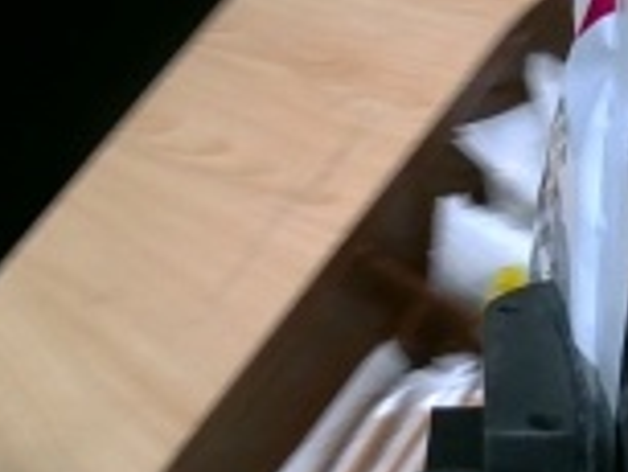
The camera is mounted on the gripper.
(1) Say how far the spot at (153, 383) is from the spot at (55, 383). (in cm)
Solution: The distance is about 6.1 cm.
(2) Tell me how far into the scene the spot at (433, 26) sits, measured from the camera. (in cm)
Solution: Approximately 41.8 cm.
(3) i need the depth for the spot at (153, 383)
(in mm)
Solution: It's about 392 mm away.
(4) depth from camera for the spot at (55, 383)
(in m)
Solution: About 0.430 m.
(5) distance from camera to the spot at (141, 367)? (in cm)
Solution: The depth is 40.2 cm.
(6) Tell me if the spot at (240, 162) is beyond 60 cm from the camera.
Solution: No.
